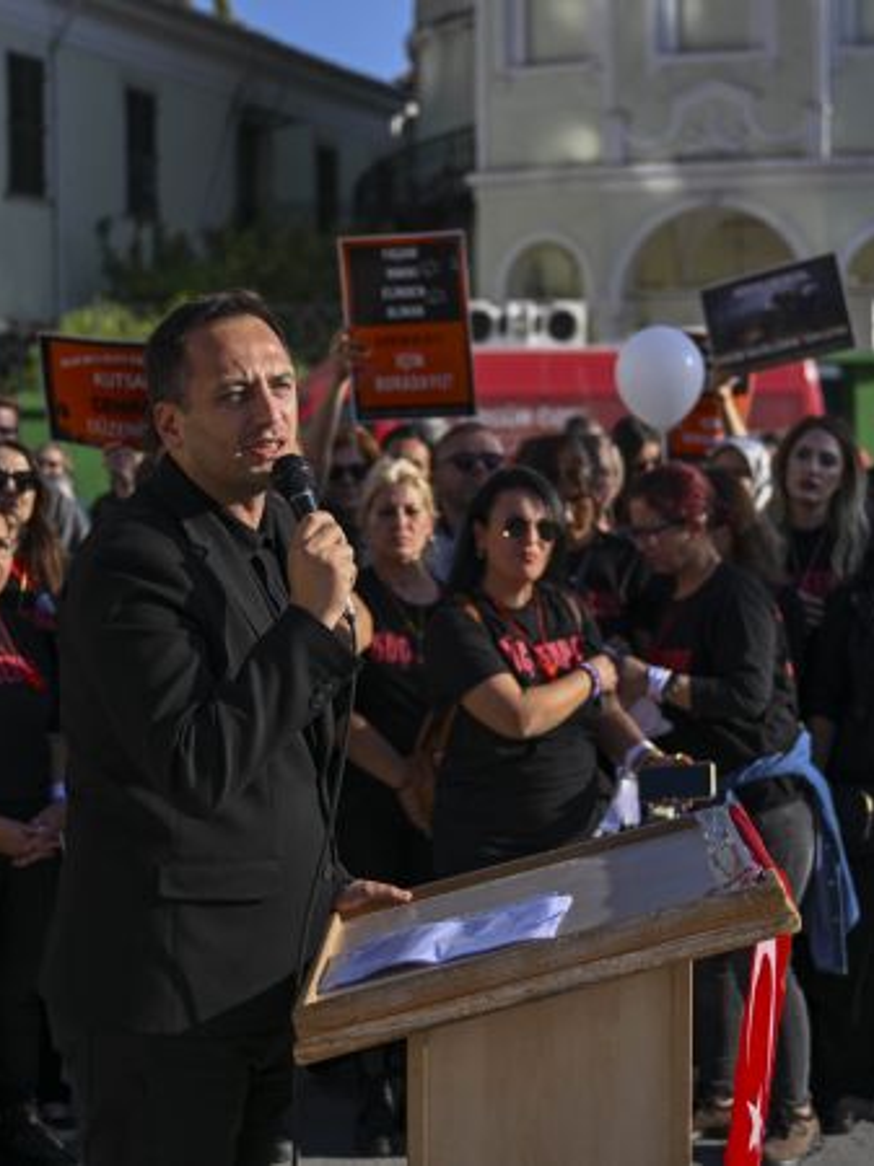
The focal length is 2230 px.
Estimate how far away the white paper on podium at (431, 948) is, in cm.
319.3
